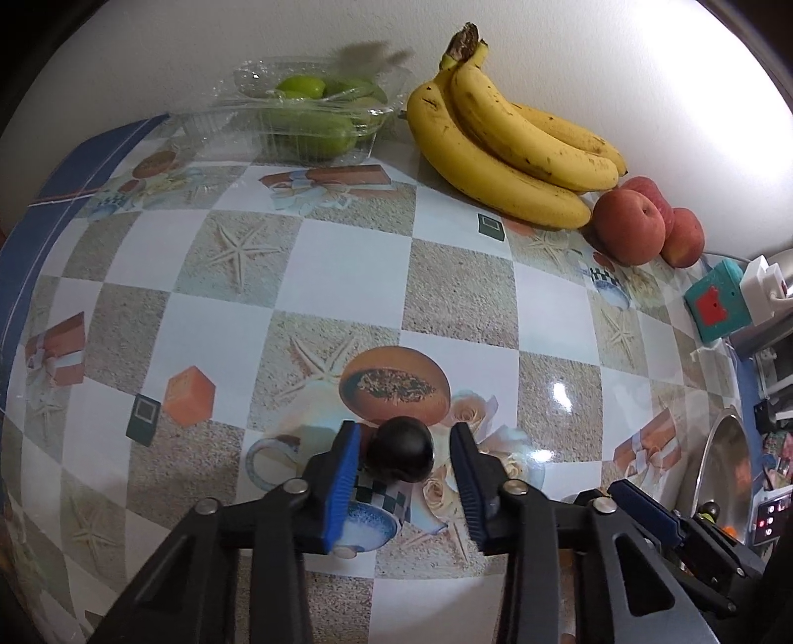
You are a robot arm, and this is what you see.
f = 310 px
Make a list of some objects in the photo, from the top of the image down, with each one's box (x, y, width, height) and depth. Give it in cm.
- yellow banana: [451, 41, 168, 151]; 15.3 cm
- clear plastic container: [181, 58, 231, 108]; 16.1 cm
- yellow banana: [407, 67, 183, 162]; 18.1 cm
- green fruit: [349, 96, 36, 32]; 16.3 cm
- yellow banana: [512, 104, 115, 72]; 18.4 cm
- green fruit: [289, 112, 68, 48]; 16.9 cm
- red peach: [592, 188, 73, 78]; 18.6 cm
- orange cube: [162, 366, 54, 62]; 12.1 cm
- black ball: [365, 416, 69, 67]; 11.4 cm

